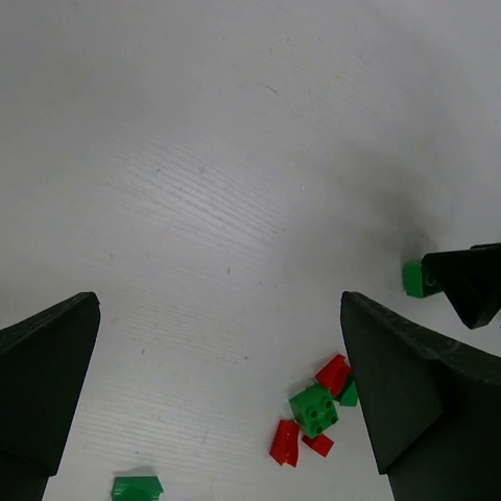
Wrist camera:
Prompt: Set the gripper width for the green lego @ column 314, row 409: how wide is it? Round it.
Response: around 3 centimeters

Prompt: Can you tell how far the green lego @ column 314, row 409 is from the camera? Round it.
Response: around 34 centimeters

